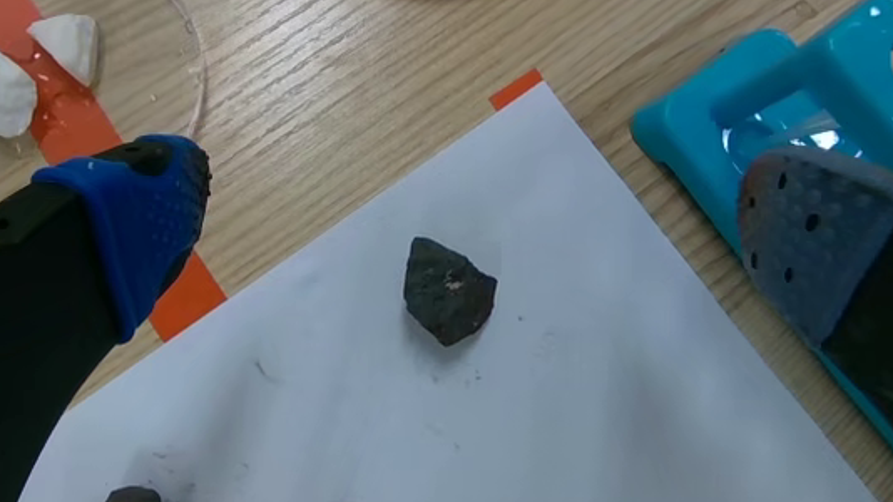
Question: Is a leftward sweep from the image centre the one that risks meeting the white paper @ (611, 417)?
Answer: no

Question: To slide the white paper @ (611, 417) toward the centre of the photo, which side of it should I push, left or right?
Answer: right

